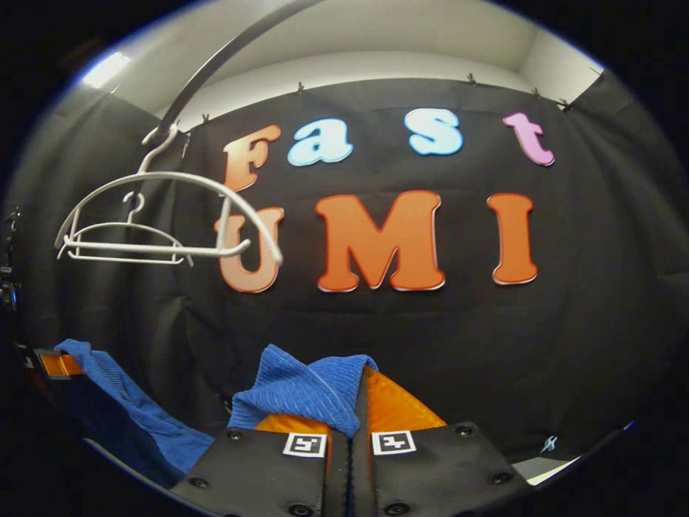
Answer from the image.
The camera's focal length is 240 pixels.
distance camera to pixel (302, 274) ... 0.759 meters.
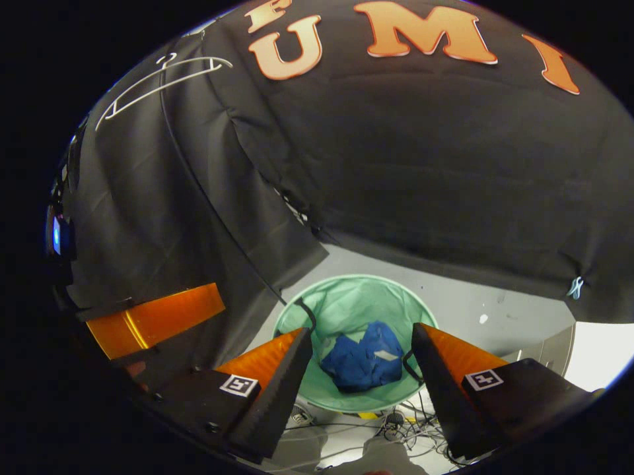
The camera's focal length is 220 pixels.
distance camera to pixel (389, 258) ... 1.244 meters.
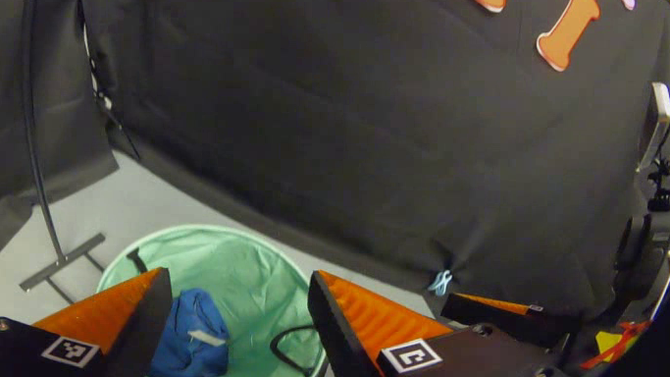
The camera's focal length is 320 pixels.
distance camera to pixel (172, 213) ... 0.874 meters.
